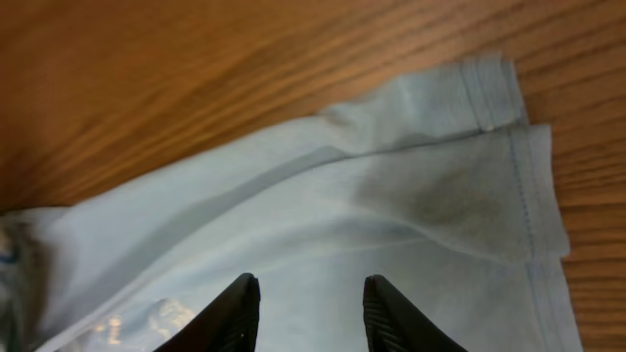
Would moving the gripper 20 cm in its pointing direction leave it still before the cloth located at <392, 187>? Yes or no?
Answer: no
what's the side-to-side gap from the fingers to the cloth located at <392, 187>
[centimeters]
Answer: My estimate is 4.6 cm to the right.
